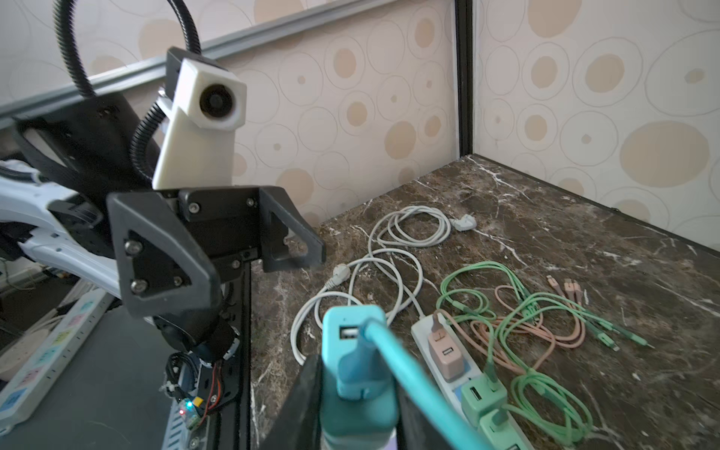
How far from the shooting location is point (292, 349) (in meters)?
0.420

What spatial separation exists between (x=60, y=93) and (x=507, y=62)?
90.5cm

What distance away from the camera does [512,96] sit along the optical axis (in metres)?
0.622

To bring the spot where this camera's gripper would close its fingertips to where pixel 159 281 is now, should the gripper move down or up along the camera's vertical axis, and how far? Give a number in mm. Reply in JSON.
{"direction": "up", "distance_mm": 18}

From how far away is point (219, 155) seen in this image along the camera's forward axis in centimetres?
18.3

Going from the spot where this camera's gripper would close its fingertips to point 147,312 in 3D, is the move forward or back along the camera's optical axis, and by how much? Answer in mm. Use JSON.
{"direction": "forward", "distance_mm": 43}

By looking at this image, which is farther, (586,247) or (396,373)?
(586,247)

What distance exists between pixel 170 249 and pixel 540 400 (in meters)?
0.396

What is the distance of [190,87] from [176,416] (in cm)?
47.2

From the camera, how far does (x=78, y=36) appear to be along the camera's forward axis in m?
0.442

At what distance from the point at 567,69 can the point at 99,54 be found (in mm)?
880

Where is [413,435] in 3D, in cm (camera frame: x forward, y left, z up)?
(6.5, -1.4, -5.1)

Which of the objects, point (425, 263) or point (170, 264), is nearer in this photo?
point (170, 264)

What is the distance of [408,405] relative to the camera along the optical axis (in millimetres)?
73

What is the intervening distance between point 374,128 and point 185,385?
2.193 feet

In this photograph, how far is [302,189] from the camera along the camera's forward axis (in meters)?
0.712

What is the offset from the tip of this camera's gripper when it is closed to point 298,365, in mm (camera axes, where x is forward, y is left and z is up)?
(313, 97, -166)

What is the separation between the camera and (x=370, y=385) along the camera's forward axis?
0.074m

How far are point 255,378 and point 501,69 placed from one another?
814 mm

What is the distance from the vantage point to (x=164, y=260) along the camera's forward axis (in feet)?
0.486

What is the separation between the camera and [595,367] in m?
0.306

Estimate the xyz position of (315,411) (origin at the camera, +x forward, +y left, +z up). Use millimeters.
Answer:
(74, 13, -52)

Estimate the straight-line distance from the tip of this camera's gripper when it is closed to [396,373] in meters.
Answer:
0.038

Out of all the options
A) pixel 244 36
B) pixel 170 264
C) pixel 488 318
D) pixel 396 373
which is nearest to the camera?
pixel 396 373

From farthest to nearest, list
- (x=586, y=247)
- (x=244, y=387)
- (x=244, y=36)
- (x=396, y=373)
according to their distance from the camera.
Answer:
(x=244, y=36), (x=586, y=247), (x=244, y=387), (x=396, y=373)

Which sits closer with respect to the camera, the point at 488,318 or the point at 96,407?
the point at 488,318

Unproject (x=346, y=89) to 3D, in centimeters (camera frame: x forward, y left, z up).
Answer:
(63.5, 3.3, 31.4)
